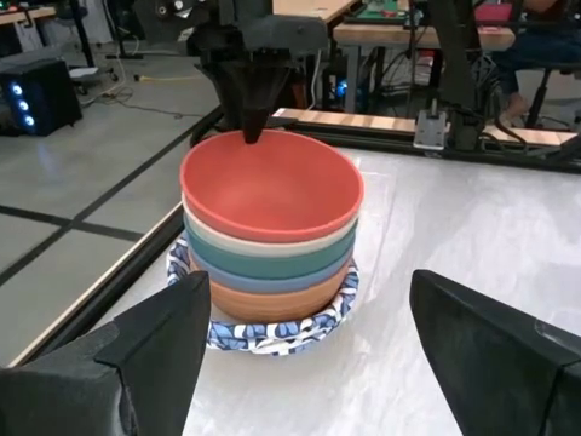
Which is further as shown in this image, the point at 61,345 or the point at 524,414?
the point at 61,345

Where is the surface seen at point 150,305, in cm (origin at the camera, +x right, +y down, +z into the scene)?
(-3.0, 1.9, 8.1)

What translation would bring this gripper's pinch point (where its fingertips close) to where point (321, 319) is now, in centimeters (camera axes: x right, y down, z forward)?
(2.1, 6.7, 23.0)

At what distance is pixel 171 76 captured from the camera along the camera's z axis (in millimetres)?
4391

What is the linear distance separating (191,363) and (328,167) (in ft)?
0.957

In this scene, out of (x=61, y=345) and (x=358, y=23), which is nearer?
(x=61, y=345)

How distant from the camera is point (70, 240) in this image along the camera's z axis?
6.176ft

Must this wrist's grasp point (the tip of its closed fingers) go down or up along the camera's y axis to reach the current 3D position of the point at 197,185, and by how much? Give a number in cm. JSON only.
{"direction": "up", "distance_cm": 4.8}

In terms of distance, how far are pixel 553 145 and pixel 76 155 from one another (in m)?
2.913

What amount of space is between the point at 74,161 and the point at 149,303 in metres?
3.023

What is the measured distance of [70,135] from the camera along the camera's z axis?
122.13 inches

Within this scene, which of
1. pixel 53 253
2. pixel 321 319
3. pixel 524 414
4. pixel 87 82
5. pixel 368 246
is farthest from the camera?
pixel 87 82

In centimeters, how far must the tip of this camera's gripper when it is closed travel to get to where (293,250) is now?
18.6

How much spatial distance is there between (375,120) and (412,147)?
0.162 meters

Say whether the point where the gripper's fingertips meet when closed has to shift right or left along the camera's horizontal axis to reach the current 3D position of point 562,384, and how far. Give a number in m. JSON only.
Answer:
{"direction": "right", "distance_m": 0.034}

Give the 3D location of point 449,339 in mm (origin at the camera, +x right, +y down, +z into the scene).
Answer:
(35, 27, 87)

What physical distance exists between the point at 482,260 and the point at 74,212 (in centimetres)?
216.7

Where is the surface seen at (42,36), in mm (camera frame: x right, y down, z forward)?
(-2128, -1556, 3255)

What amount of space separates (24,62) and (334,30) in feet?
8.664

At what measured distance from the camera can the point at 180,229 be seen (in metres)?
0.534

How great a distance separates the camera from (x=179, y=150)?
2820mm

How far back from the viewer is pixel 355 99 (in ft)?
7.286

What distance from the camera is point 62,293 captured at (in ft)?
5.087

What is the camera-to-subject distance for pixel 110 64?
178.97 inches

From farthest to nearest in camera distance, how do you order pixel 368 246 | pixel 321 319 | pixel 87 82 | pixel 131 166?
pixel 87 82 > pixel 131 166 > pixel 368 246 > pixel 321 319

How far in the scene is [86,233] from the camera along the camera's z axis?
193.5cm

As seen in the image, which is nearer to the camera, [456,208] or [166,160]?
[456,208]
